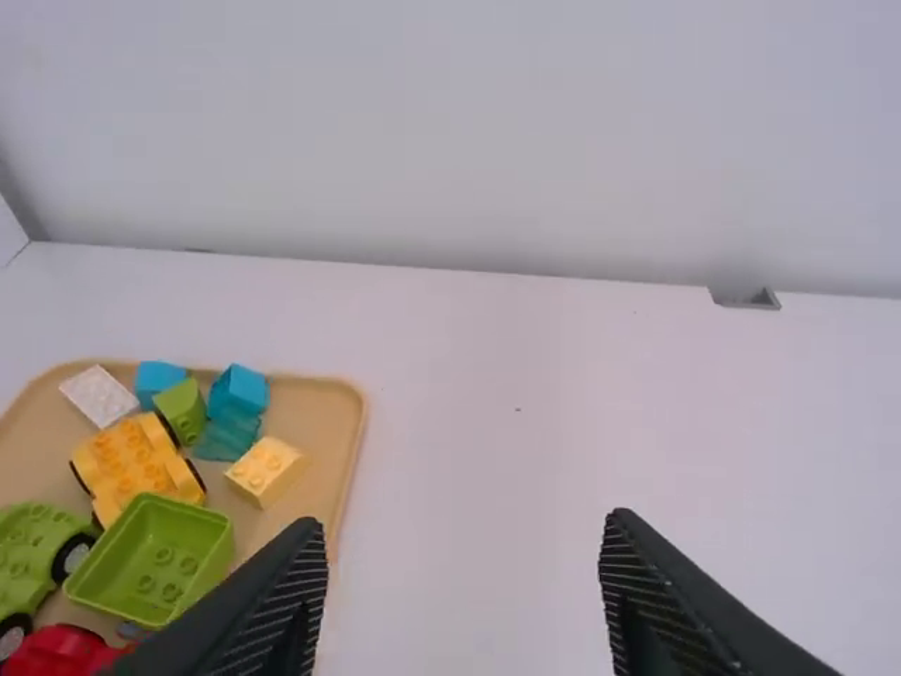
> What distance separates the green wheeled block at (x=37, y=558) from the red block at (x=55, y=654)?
~2.5 inches
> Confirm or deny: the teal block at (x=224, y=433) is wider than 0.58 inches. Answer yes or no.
yes
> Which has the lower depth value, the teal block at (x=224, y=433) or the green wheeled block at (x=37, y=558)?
the green wheeled block
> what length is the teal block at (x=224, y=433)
~1.6 inches
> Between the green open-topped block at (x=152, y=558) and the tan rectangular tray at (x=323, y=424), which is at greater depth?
the tan rectangular tray
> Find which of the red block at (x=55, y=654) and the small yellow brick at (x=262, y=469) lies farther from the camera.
the small yellow brick
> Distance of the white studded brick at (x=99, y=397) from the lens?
~16.2 inches
